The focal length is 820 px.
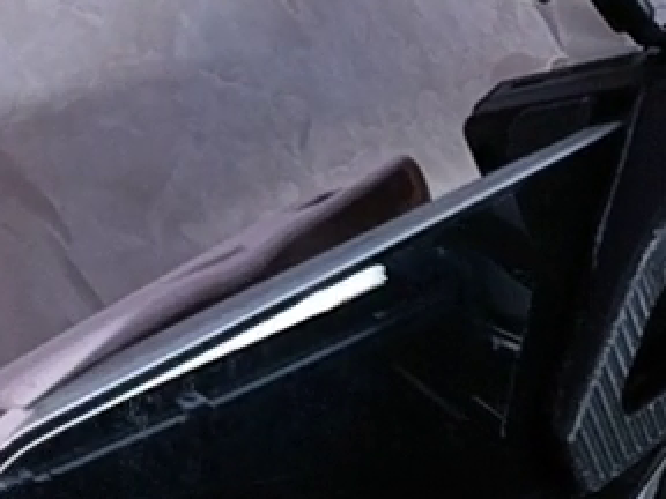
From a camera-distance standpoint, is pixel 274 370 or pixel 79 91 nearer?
pixel 274 370

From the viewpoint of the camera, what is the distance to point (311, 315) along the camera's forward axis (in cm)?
9.0

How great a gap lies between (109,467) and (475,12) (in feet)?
1.610

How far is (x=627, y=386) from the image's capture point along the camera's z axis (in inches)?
5.23

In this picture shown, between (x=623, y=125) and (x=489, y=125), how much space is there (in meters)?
0.042

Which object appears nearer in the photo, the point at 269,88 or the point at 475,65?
the point at 269,88

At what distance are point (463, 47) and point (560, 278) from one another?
0.380 meters

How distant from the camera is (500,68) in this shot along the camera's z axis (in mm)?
511

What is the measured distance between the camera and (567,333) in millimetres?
125

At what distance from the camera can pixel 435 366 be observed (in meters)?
0.104

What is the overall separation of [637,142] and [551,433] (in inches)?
2.27

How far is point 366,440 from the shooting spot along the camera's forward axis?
0.094 metres

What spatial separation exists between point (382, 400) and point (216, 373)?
0.95 inches

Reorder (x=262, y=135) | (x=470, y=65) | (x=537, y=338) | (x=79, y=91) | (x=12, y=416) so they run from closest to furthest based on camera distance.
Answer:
(x=12, y=416) → (x=537, y=338) → (x=79, y=91) → (x=262, y=135) → (x=470, y=65)

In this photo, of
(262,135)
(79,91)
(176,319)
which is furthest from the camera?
(262,135)

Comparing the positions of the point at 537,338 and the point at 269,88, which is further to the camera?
the point at 269,88

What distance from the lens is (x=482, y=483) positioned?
10.7cm

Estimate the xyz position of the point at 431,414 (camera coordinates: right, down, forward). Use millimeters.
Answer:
(12, 21, 102)

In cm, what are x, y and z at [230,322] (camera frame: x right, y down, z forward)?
(-1.1, 0.7, 8.3)

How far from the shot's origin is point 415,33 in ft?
1.453

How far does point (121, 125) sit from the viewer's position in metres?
0.264

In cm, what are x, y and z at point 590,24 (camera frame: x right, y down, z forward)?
(5.8, -5.1, 17.5)

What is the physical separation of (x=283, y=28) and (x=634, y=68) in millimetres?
217
